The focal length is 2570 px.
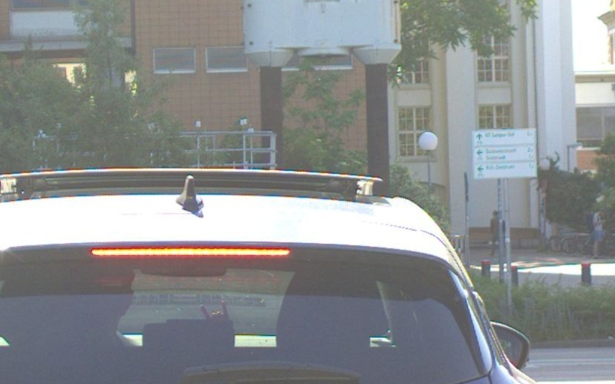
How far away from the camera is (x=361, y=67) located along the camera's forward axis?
220 ft

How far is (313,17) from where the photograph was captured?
58.0 m

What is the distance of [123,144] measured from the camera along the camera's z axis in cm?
4097

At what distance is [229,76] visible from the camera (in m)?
79.6

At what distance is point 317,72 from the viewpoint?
67.3 m

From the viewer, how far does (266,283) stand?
5.21 m

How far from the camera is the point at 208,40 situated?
79584 mm

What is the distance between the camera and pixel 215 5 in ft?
261

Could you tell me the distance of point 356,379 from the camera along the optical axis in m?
5.02
